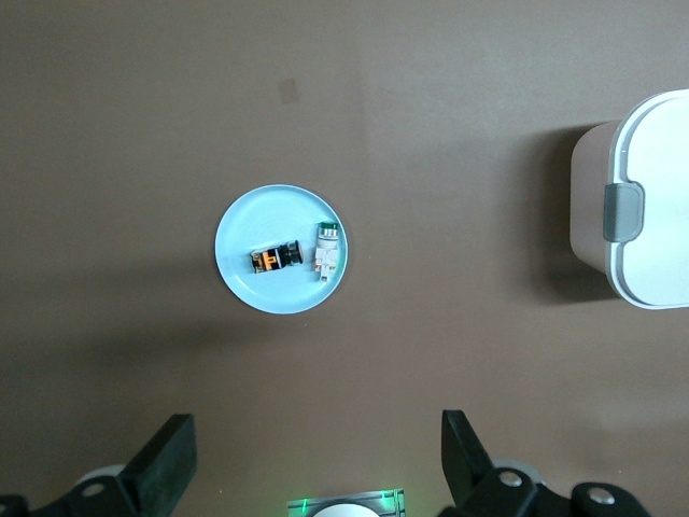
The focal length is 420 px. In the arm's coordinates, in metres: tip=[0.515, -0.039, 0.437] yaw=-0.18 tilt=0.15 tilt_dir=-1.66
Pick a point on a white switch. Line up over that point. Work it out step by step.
White switch: pixel (325, 248)
Where the gripper would land: (336, 236)
Gap right in the picture ≈ -0.015 m
Gap up in the picture ≈ -0.015 m
Picture right, in the arm's axes = (cos(yaw), sin(yaw)) = (cos(-0.18), sin(-0.18)) = (0.984, -0.179)
Picture up, in the arm's axes = (-sin(yaw), cos(yaw)) = (0.179, 0.984)
Move = gap right × picture right + gap up × picture up = -0.015 × (0.984, -0.179) + (-0.015) × (0.179, 0.984) = (-0.017, -0.012) m
New position = tip + move = (0.515, -0.039) + (-0.017, -0.012) = (0.498, -0.051) m
Distance to move = √((-0.017)² + (-0.012)²) = 0.021 m
Lined up before moving (within 0.02 m)? 0.021 ≥ 0.02, so no
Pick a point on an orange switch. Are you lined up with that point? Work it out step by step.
Orange switch: pixel (277, 260)
Where the gripper would land: (336, 236)
Gap right in the picture ≈ -0.081 m
Gap up in the picture ≈ -0.030 m
Picture right, in the arm's axes = (cos(yaw), sin(yaw)) = (cos(-0.18), sin(-0.18)) = (0.984, -0.179)
Picture up, in the arm's axes = (-sin(yaw), cos(yaw)) = (0.179, 0.984)
Move = gap right × picture right + gap up × picture up = -0.081 × (0.984, -0.179) + (-0.030) × (0.179, 0.984) = (-0.085, -0.015) m
New position = tip + move = (0.515, -0.039) + (-0.085, -0.015) = (0.430, -0.054) m
Distance to move = √((-0.085)² + (-0.015)²) = 0.086 m
Lined up (within 0.02 m)? 0.086 ≥ 0.02, so no
